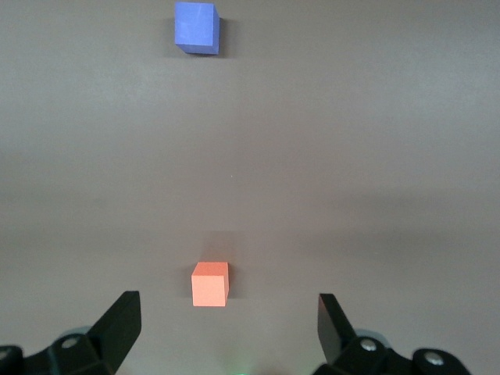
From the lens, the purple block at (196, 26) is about 46.2 cm away.
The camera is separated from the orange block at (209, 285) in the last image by 55.8 cm.
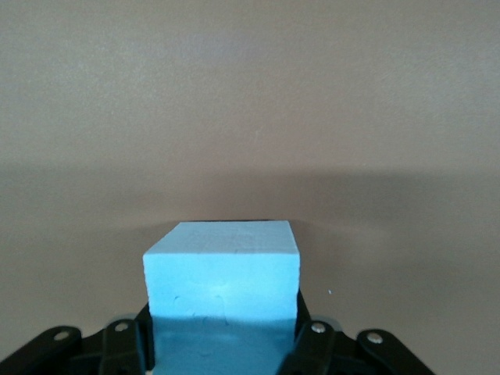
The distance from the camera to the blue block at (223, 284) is 12.6 cm.
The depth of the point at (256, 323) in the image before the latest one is 63.6 cm.
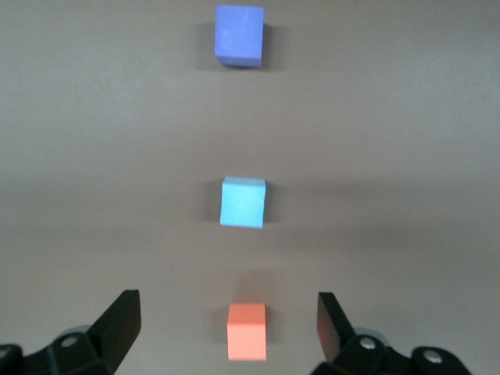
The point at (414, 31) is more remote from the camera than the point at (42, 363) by 33.1 cm.
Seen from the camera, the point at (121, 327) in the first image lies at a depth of 12.7 cm.
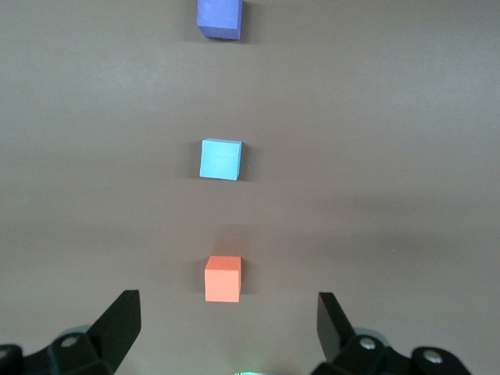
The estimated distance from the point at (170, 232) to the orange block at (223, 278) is 13.7 cm.
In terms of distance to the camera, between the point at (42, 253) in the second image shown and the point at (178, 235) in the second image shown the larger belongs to the point at (42, 253) in the second image shown.
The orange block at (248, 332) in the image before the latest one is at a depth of 47.5 cm.
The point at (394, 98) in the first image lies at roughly 52.9 cm from the camera.
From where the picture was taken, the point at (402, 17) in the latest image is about 48.8 cm away.
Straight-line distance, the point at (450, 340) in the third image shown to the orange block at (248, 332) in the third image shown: 37.1 cm.
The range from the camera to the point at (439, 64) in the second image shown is 16.3 cm.
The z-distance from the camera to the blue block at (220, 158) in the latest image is 48.9 cm.
